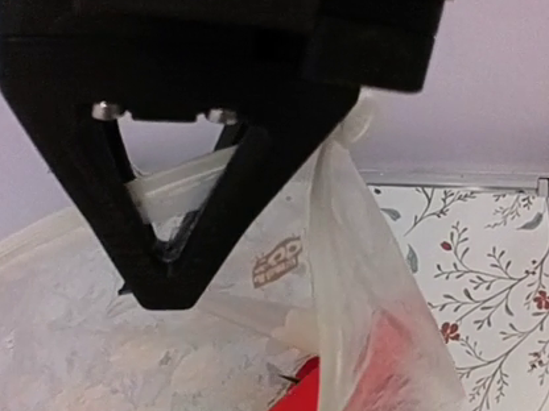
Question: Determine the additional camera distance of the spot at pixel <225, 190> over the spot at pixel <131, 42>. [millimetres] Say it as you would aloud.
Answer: Twenty-nine millimetres

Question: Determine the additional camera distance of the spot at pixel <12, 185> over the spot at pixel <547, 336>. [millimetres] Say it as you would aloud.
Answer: Three hundred twenty millimetres

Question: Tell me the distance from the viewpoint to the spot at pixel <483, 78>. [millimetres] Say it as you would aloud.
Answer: Three hundred sixty-eight millimetres

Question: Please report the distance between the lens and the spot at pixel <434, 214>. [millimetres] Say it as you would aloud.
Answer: Three hundred eighty-four millimetres

